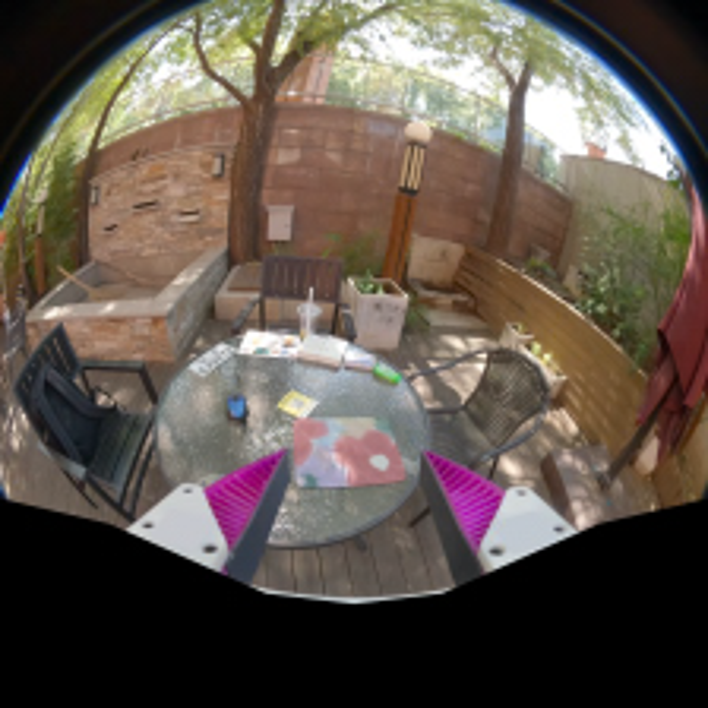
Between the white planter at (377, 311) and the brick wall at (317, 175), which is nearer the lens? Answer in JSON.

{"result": "white planter"}

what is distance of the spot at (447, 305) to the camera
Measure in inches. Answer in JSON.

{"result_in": 137.3}

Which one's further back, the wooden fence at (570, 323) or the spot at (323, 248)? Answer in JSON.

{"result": "spot at (323, 248)"}

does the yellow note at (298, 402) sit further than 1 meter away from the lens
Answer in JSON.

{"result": false}

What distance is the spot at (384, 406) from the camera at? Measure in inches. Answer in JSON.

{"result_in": 31.3}

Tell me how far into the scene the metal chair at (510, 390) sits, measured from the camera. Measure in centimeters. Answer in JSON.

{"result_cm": 112.1}

